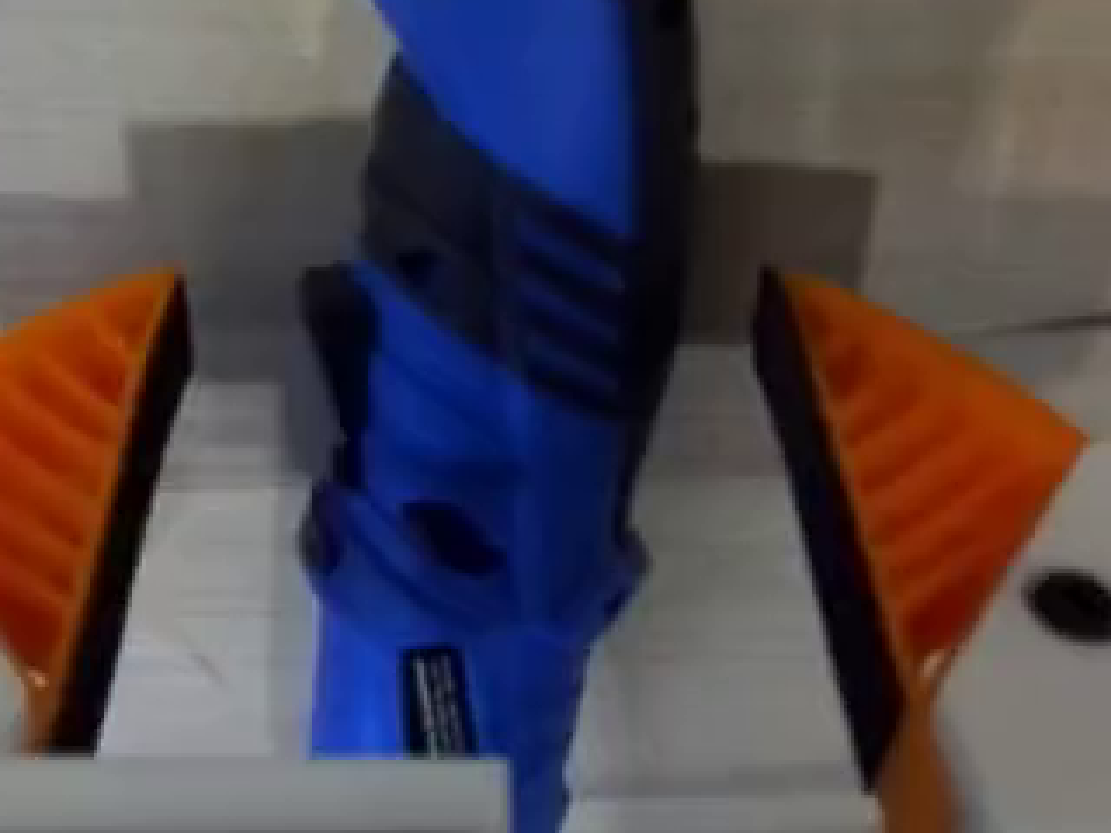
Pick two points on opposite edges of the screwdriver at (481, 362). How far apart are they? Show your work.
Real size: about 5.6 cm
Endpoints: (311, 343), (666, 384)
Size in pixels = sqrt((666 - 311)^2 + (384 - 343)^2) = 357 px
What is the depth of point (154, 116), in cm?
19.5
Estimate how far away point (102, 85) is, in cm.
19.2
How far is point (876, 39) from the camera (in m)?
0.193
